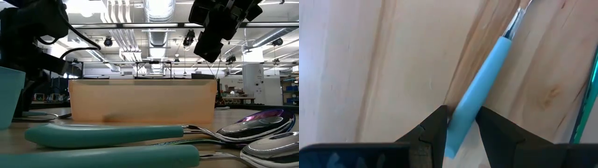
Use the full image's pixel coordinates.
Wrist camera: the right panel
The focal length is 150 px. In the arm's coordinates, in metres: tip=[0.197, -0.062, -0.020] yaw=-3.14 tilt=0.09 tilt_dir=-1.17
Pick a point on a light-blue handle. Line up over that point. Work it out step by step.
Light-blue handle: pixel (479, 88)
Spot straight below the gripper: (463, 111)
Gap right in the picture ≈ 0.008 m
Gap up in the picture ≈ 0.021 m
Picture right, in the arm's axes = (cos(yaw), sin(yaw)) = (cos(-3.14), sin(-3.14)) = (-1.000, -0.002)
Picture up, in the arm's axes = (-sin(yaw), cos(yaw)) = (0.002, -1.000)
Move = gap right × picture right + gap up × picture up = 0.008 × (-1.000, -0.002) + 0.021 × (0.002, -1.000) = (-0.008, -0.021) m
New position = tip + move = (0.197, -0.062) + (-0.008, -0.021) = (0.189, -0.083) m
Length of the move = √((-0.008)² + (-0.021)²) = 0.022 m
Lined up before the move (within 0.02 m)? 0.022 ≥ 0.02, so no
